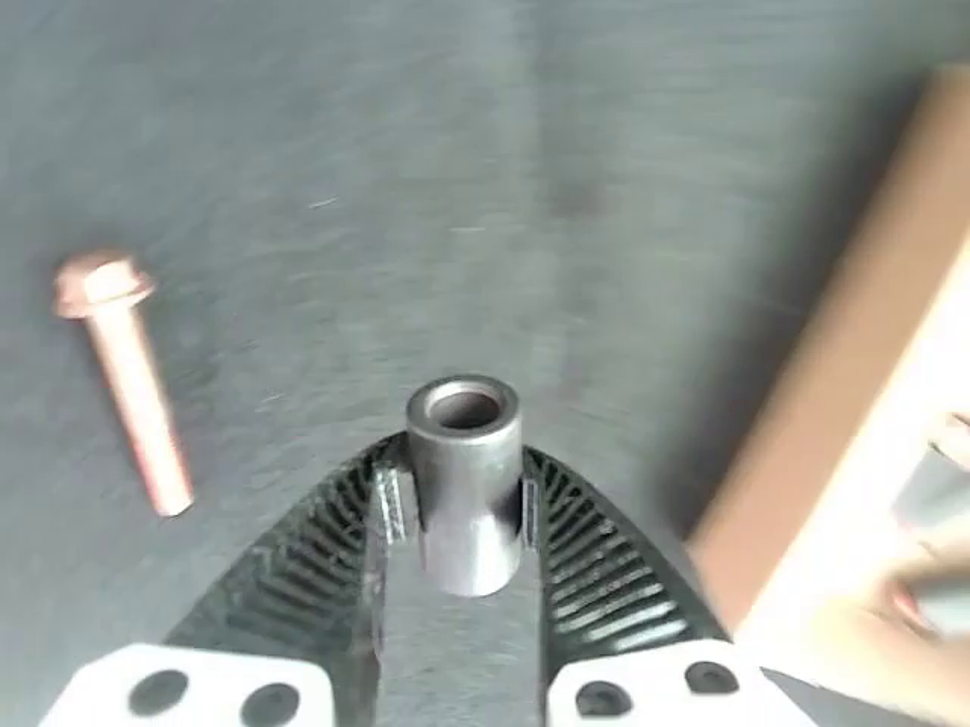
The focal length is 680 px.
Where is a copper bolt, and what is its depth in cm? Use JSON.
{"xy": [123, 377], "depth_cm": 18.1}
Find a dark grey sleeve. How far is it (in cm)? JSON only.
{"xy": [463, 523], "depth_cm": 12.0}
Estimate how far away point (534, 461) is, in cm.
13.0
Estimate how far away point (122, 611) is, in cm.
21.8
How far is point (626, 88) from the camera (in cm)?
16.7
